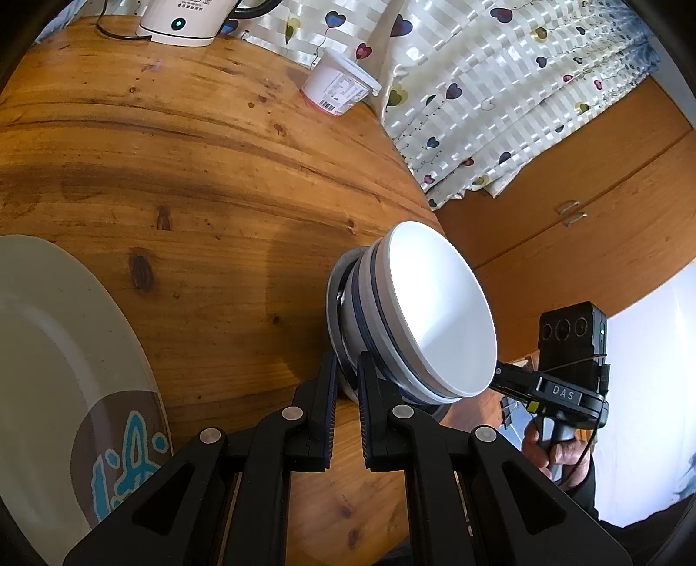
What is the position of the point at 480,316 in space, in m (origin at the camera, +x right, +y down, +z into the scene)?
(0.095, 0.017, 0.173)

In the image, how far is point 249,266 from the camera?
0.537ft

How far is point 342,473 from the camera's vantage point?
0.465 feet

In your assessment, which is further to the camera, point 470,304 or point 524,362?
point 524,362

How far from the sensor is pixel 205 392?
0.114 metres

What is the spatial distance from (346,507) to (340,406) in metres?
0.072

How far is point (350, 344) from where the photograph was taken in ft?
0.446

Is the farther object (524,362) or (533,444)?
(524,362)

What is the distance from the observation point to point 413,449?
0.064 m

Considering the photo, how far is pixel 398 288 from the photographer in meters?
0.127

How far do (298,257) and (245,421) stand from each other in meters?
0.120

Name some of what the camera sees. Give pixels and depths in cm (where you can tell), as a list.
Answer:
- metal dish (337, 301): 14.2 cm
- patterned plate (65, 370)
- yogurt tub (339, 87): 31.9 cm
- stacked bowls (435, 314)
- wooden worktop (196, 174): 15.9 cm

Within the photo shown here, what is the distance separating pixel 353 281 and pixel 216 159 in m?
0.151

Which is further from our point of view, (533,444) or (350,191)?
(350,191)

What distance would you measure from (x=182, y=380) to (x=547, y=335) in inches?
12.66

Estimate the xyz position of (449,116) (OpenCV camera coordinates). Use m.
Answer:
(0.359, -0.606, 0.731)

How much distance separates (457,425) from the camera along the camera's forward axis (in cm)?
24.5

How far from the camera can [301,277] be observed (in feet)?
0.621
